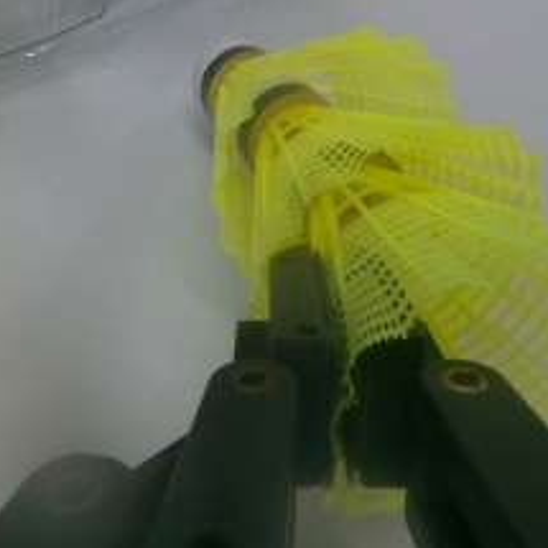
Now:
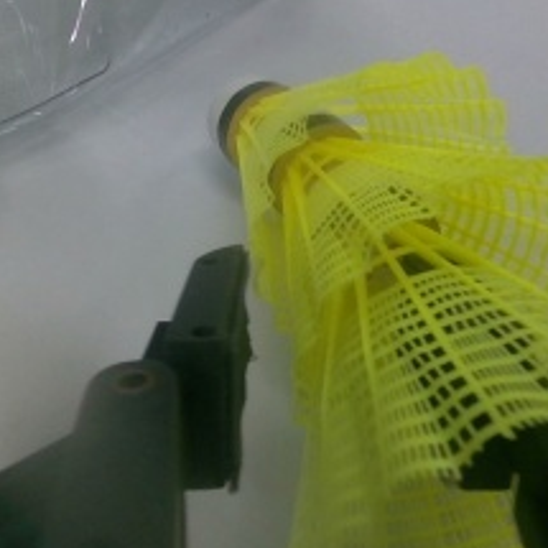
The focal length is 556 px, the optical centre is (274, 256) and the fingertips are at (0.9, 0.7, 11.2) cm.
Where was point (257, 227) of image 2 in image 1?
[221, 185]
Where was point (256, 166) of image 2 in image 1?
[227, 129]
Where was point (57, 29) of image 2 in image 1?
out of view
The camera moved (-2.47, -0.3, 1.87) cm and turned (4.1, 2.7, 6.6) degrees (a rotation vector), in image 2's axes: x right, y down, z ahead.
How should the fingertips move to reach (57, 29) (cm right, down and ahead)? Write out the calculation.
Same point in image 1: out of view, so can't triangulate
Depth by eye ≈ 22.8 cm
Right of the camera = (x - centre x) * depth / focal length = (57 - 274) * 22.8 / 556 = -8.9 cm
Down from the camera = (y - centre y) * depth / focal length = (29 - 256) * 22.8 / 556 = -9.3 cm
From the fingertips = (right, down, depth) - fingertips = (-8.9, -9.3, 22.8) - (0.9, 0.7, 11.2) = (-9.8, -10.0, 11.6) cm
Is that point where the fingertips would close? no
